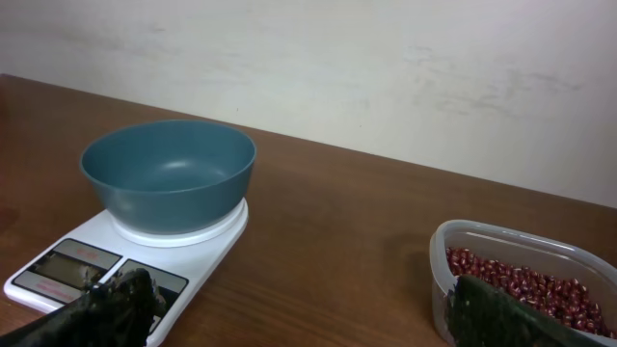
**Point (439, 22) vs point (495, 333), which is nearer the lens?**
Point (495, 333) is closer.

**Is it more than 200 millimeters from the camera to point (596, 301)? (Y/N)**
Y

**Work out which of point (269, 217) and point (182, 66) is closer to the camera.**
It's point (269, 217).

